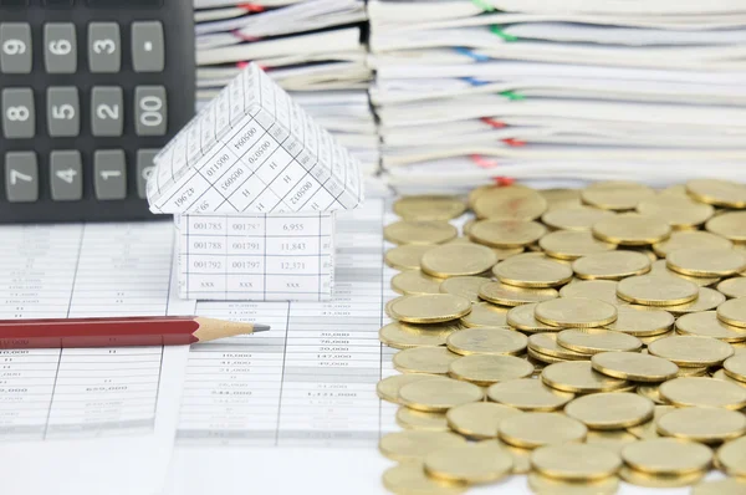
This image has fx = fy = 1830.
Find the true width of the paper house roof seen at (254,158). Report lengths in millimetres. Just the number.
52
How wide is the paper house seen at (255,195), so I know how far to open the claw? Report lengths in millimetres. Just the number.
56
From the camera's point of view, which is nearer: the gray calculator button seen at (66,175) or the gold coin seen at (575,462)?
gold coin
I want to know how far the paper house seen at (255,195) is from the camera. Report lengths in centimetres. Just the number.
47.7
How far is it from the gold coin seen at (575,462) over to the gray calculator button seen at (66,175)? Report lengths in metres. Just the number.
0.187
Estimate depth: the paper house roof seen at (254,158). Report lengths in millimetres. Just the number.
475
